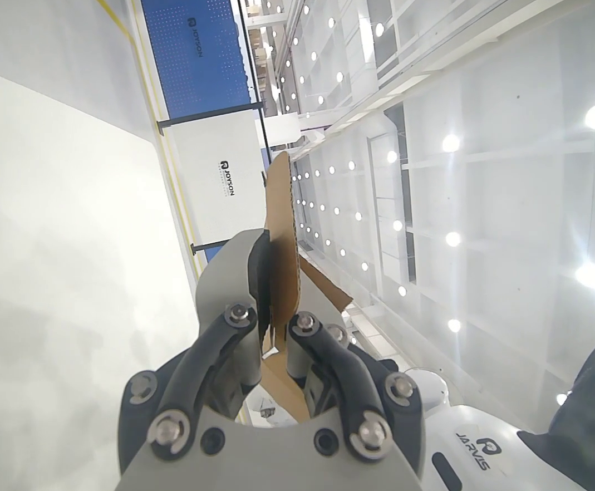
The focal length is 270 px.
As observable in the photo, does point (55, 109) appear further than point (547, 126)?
No

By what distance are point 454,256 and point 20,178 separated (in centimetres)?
560.2

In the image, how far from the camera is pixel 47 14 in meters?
1.16

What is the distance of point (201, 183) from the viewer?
3059mm

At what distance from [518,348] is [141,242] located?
523.1cm

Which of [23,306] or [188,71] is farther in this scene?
[188,71]

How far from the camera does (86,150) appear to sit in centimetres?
34.1

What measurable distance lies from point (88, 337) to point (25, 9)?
67.23 inches

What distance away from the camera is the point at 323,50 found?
19.224 feet

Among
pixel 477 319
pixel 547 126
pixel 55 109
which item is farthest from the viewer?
pixel 477 319

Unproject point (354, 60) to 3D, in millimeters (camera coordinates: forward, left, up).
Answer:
(5091, -1070, 3480)

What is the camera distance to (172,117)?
2.87m

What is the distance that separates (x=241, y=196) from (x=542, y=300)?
429.4 cm

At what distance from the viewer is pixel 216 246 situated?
318.8 centimetres

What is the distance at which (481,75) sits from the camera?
149.48 inches

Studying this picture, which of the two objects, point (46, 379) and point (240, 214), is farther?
point (240, 214)

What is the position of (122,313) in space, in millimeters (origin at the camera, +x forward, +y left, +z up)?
(362, 257, -99)

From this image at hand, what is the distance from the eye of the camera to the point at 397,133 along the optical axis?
5394 mm

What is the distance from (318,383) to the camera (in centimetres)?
8.0

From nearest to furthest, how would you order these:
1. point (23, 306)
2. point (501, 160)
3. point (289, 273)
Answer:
point (289, 273) < point (23, 306) < point (501, 160)

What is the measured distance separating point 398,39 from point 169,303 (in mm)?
5504

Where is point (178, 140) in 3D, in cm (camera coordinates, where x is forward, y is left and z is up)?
(293.7, 135.1, 120.2)

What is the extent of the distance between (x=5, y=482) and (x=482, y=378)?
5929 millimetres
